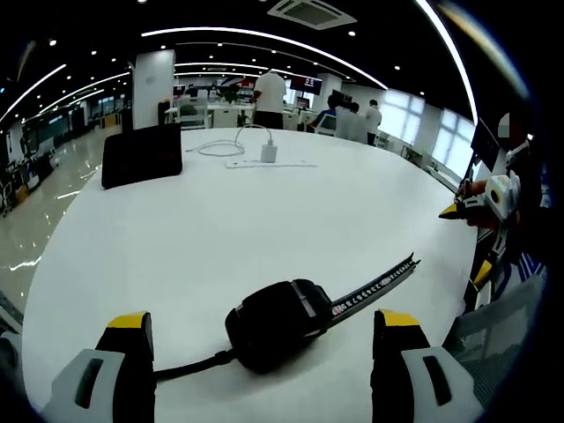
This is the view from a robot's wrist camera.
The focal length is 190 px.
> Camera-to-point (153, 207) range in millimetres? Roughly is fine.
Measured from the camera, point (153, 207) is 299 millimetres away.
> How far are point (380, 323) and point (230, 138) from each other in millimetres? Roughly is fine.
The straight-line distance between point (380, 323) and point (230, 138) is 816 millimetres.
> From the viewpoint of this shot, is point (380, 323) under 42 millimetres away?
no
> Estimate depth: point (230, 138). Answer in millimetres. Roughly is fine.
The camera is separated from point (230, 138) by 739 millimetres.
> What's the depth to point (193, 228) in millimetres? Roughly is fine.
The range from the camera to point (193, 228) is 274 millimetres.
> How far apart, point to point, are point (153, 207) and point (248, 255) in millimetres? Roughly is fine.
Straight-line distance, point (153, 207) to point (248, 255): 207 millimetres.
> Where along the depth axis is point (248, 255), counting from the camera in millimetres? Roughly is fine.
Point (248, 255) is at a depth of 250 millimetres.
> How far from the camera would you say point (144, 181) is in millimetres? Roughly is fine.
Point (144, 181) sits 369 millimetres from the camera.
